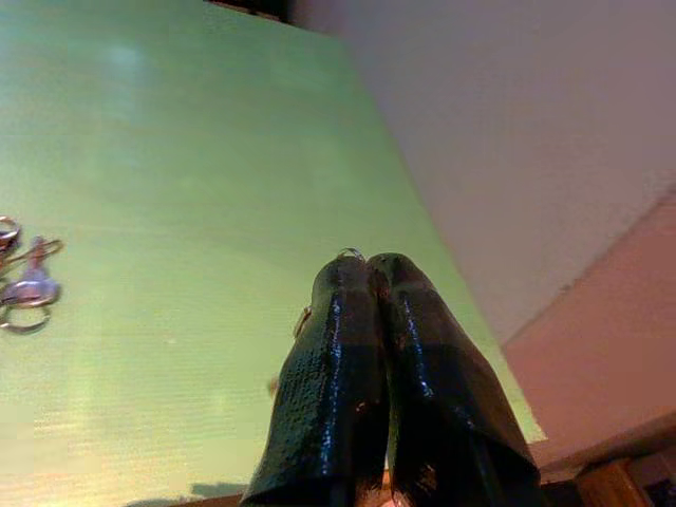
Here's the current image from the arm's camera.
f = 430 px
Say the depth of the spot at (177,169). ~31.5cm
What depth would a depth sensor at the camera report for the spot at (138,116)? ~34.3cm
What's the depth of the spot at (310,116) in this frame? ~43.2cm
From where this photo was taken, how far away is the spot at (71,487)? ~16.8cm
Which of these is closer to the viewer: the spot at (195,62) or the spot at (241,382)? The spot at (241,382)
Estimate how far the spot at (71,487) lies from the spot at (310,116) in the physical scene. ~35.8cm
